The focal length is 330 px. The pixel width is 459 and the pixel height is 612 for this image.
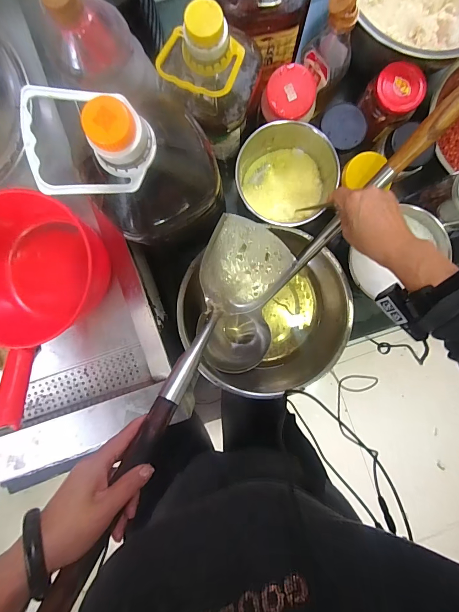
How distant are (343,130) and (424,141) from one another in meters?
0.131

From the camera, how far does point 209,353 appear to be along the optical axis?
0.563 meters

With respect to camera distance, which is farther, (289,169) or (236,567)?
(289,169)

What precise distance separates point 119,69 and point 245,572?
0.506 metres

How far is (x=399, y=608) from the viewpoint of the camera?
0.605 feet

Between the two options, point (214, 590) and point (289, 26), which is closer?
point (214, 590)

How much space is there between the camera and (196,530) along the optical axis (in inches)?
10.43

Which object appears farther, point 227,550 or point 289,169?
point 289,169

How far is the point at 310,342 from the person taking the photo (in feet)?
1.967

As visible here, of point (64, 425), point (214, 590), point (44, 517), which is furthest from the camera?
point (64, 425)

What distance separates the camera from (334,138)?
488 millimetres

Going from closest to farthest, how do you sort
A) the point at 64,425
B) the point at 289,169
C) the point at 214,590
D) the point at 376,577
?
the point at 376,577, the point at 214,590, the point at 64,425, the point at 289,169

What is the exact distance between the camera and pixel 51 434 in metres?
0.527

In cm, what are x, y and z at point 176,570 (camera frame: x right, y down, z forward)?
(-3.6, 18.4, 24.4)

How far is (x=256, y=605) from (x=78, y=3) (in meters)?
0.505

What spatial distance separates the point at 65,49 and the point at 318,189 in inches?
15.77

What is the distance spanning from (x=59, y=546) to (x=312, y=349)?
43.8cm

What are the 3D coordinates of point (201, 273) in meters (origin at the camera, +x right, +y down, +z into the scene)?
(-0.038, -0.048, 0.469)

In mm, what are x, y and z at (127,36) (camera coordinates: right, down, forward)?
(-113, -301, 357)

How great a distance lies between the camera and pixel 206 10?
31.7cm

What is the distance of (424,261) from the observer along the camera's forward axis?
33.2cm

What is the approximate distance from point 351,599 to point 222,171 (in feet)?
1.914

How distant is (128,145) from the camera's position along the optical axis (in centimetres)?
27.1
